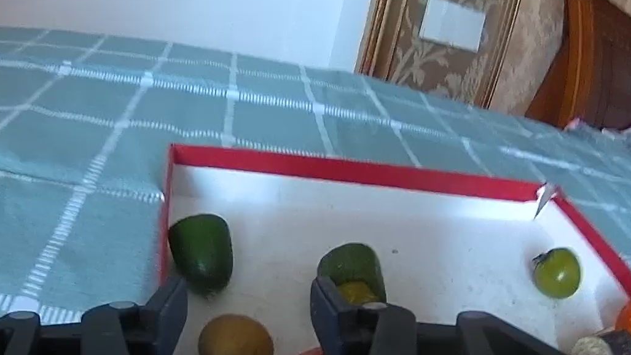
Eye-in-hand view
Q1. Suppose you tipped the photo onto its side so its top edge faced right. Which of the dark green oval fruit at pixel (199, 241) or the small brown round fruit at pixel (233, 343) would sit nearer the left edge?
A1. the small brown round fruit

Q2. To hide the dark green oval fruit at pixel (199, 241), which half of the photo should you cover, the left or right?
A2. left

